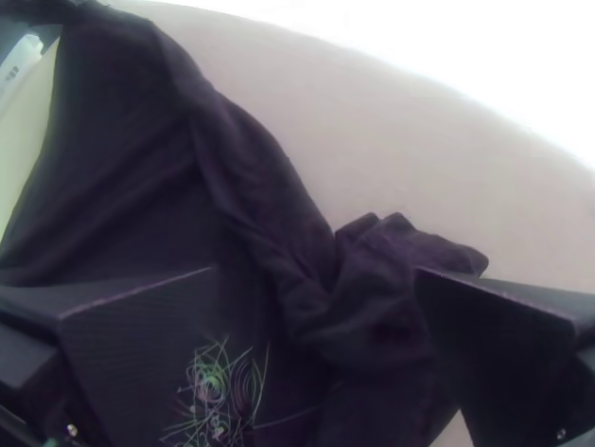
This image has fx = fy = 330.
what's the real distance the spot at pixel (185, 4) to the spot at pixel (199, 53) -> 13 centimetres
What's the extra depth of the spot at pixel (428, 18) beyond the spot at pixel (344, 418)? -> 10 centimetres
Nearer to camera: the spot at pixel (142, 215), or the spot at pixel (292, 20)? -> The spot at pixel (142, 215)
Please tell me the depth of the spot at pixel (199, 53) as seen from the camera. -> 32 centimetres
